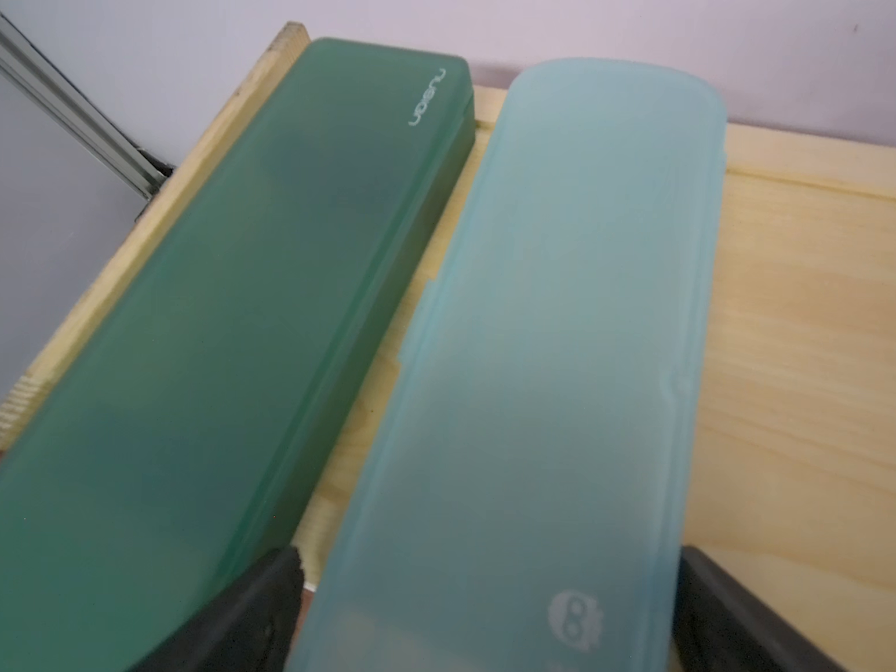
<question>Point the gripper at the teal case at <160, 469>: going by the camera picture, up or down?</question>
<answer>up</answer>
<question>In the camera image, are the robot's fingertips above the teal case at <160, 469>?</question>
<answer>no</answer>
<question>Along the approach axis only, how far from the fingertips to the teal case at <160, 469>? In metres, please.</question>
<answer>0.014</answer>
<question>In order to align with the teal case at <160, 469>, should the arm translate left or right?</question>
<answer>left</answer>
